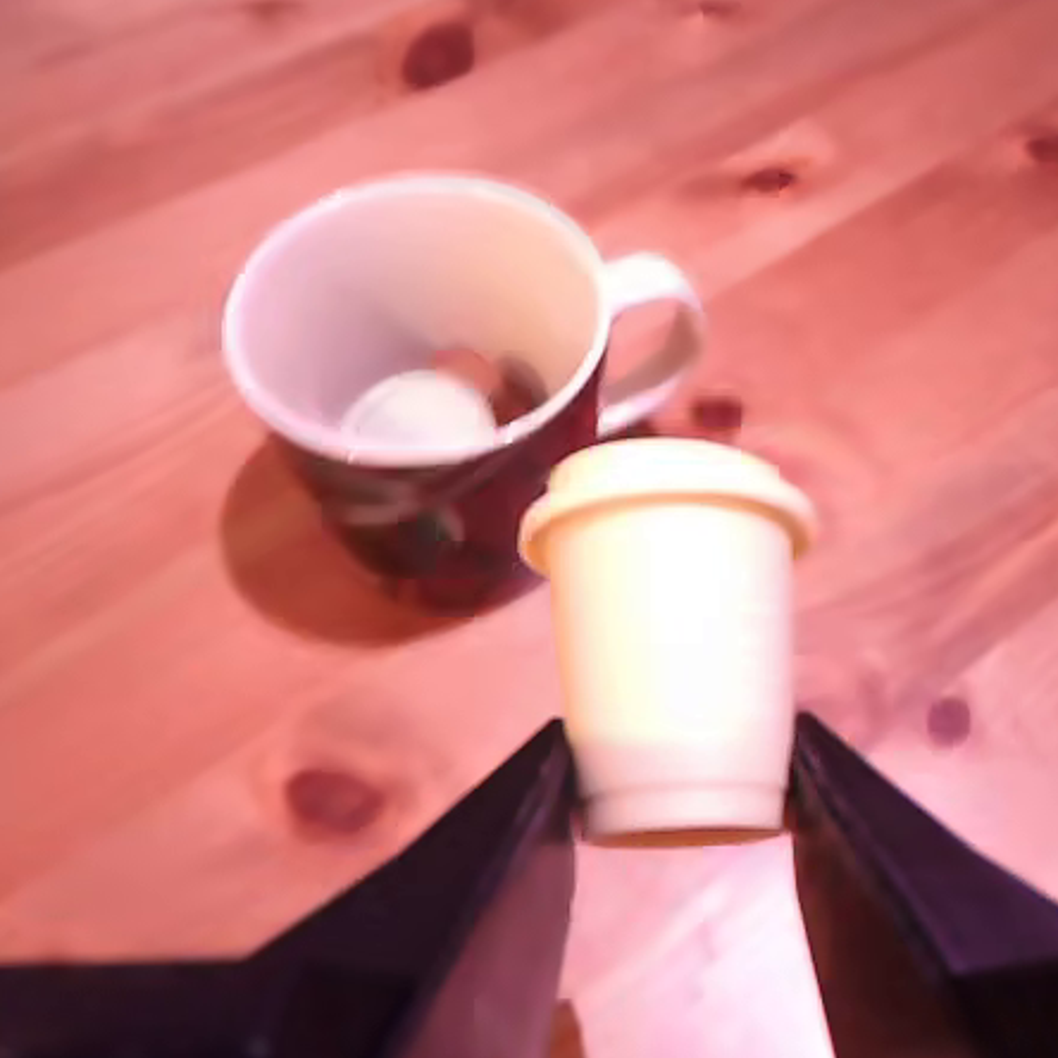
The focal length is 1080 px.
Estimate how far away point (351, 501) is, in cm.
22.8
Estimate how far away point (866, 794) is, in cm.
10.7
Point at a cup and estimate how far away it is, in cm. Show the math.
Position in the image: (666, 539)
Opposite edges: (660, 831), (669, 438)
Size in pixels = √((669 - 660)² + (831 - 438)²) = 393 px
Actual size ≈ 4.3 cm
Depth = focal length × actual size / size in pixels = 1080 × 4.3 / 393 = 11.8 cm
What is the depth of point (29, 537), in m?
0.288
